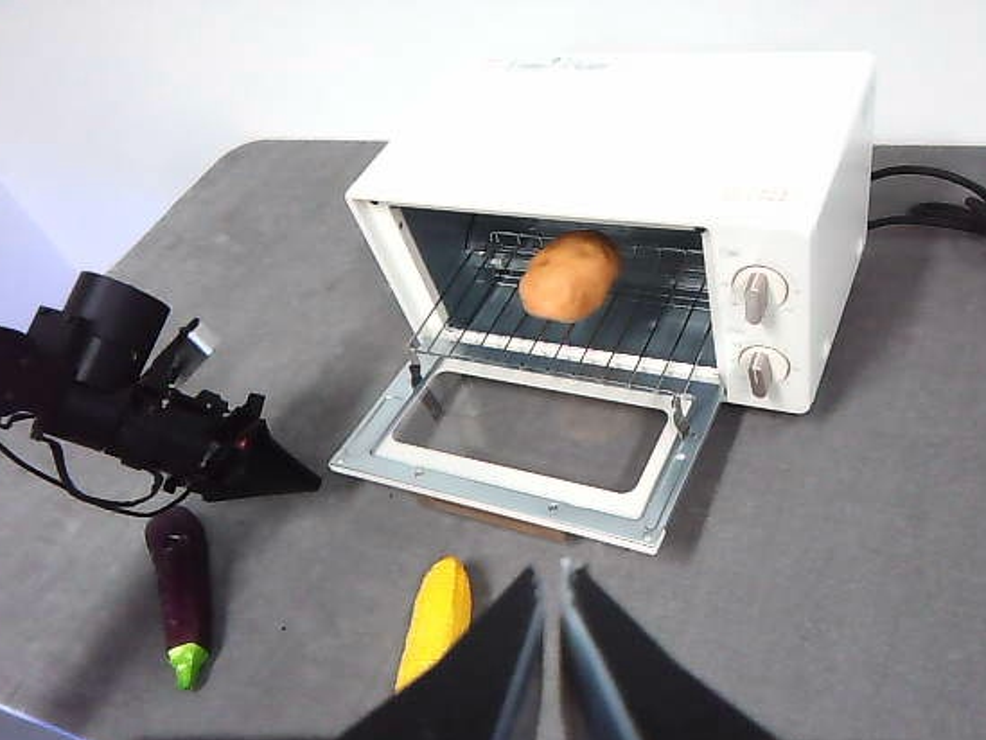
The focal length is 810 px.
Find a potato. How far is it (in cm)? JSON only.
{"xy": [570, 273], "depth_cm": 61.1}
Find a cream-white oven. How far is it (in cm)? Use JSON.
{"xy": [692, 108], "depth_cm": 60.1}
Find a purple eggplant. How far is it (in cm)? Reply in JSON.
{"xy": [182, 584], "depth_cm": 64.5}
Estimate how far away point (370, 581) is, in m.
0.648
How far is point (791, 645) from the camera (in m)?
0.542
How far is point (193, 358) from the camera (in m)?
0.628
